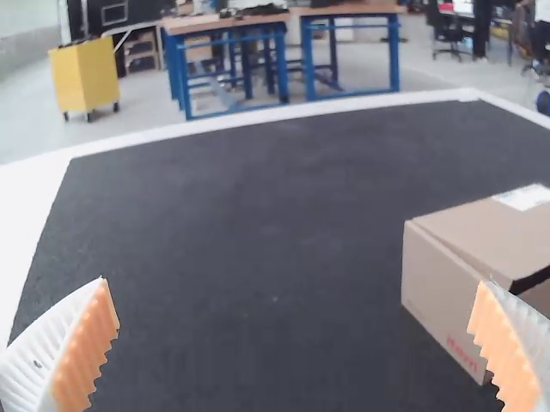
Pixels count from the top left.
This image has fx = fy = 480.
camera depth of the box @ (490,249) (centimeters): 31.8
3D dist the surface at (31,88) to the surface at (521,28) (centimeters): 704.5
true distance the box @ (490,249) to the surface at (15,215) (centimeters): 69.4
